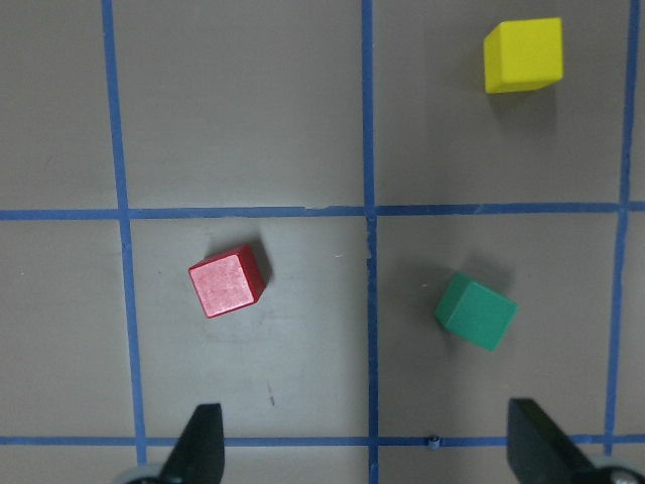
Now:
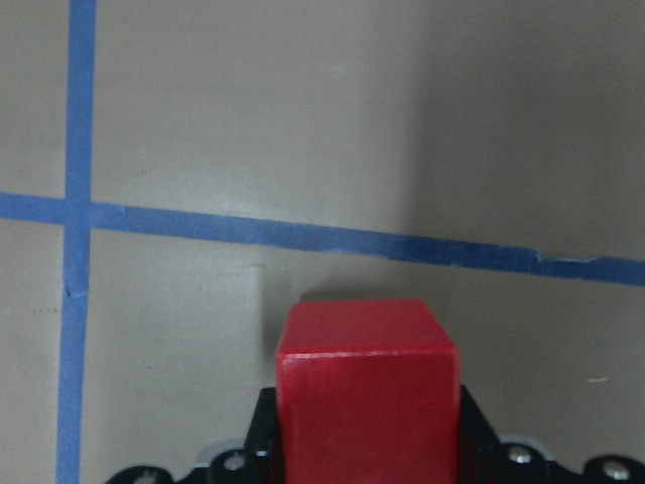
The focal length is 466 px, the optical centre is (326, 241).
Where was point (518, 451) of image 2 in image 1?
on the gripper
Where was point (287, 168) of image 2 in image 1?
[203, 186]
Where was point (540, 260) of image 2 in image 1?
[306, 210]
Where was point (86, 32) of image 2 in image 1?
[118, 143]
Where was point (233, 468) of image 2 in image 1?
on the gripper
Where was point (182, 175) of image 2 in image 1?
[163, 194]
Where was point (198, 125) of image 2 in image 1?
[166, 174]
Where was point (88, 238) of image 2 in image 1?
[129, 223]
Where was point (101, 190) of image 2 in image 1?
[131, 203]
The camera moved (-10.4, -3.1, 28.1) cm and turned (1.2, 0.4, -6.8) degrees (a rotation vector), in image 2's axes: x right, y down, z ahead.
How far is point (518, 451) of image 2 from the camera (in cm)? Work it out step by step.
Match in image 1: it moves with the camera, so can't triangulate
Depth ≈ 11.0 cm
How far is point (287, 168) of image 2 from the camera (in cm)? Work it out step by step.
Match in image 1: (203, 186)
Lens distortion: small
Corrected for the turn = (203, 186) rotated by (-1.2, -0.4, 6.8) degrees = (207, 181)
Parallax in x = 207 − 287 = -80 px
Pixels from centre = 207 − 326 = -119 px
Depth = (focal length × move right − pixels from centre × move ahead) / parallax = (466 × (-10.4) − (-119) × 28.1) / (-80) = (-4846.4 − (-3343.9)) / (-80) = -1502.5 / (-80) = 18.8 cm
